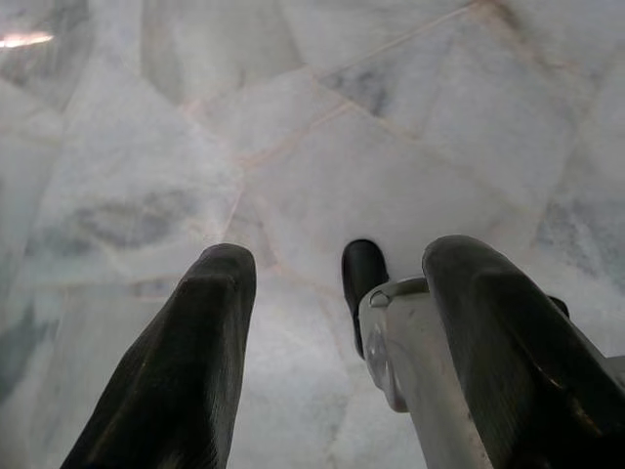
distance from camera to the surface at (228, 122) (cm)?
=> Approximately 66.2 cm
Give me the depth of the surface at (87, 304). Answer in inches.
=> Approximately 27.2 in
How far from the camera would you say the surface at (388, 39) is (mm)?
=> Approximately 637 mm
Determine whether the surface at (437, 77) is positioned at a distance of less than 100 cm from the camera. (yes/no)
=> Yes
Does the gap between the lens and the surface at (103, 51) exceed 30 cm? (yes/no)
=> Yes
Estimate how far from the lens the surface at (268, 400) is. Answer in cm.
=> Approximately 66.2 cm
